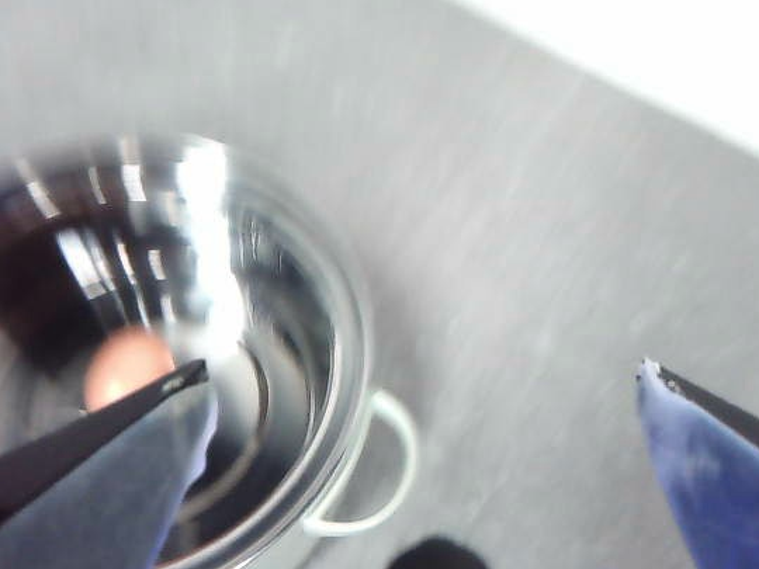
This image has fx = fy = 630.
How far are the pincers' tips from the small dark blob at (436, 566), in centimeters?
32.1 cm
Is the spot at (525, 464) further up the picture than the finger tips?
No
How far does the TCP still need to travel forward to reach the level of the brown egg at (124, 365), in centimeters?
18.7 cm
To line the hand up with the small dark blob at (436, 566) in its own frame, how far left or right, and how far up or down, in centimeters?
Right: 0.6 cm; down: 25.9 cm
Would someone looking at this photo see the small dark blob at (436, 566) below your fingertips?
Yes
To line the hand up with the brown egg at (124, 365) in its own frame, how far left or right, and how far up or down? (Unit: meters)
Left: 0.165 m; down: 0.111 m
